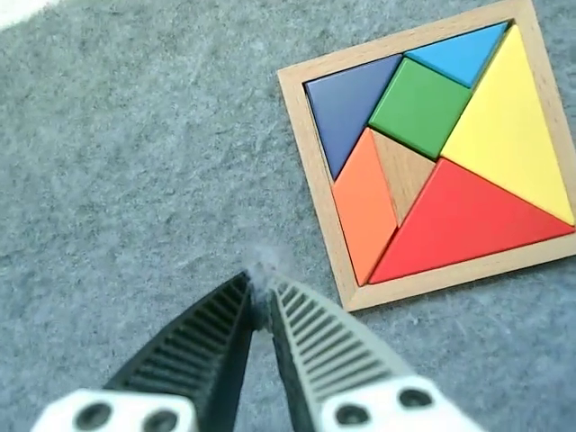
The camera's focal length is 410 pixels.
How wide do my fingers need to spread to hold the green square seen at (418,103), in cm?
Approximately 3.5 cm.
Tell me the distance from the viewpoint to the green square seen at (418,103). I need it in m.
Maybe 0.186 m.
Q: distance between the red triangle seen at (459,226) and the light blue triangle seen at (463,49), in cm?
Best guess: 8.0 cm.
